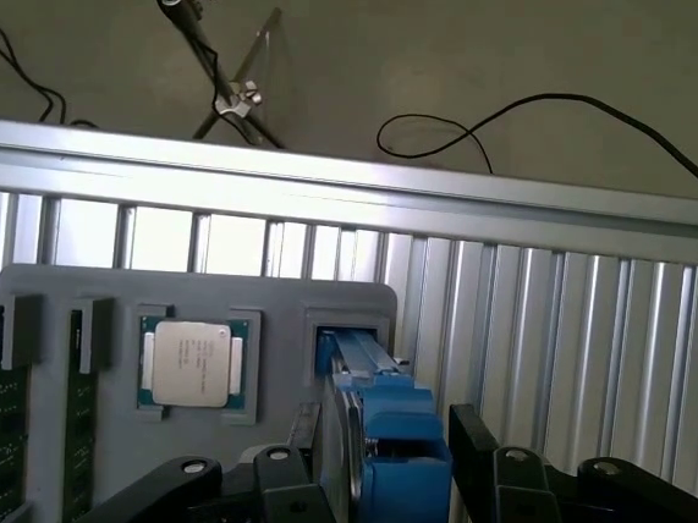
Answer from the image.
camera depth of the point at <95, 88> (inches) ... 41.5
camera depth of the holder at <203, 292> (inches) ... 9.7
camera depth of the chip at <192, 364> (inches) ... 9.2
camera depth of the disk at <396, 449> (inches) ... 4.1
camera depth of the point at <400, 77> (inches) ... 43.7
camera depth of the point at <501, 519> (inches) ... 2.9
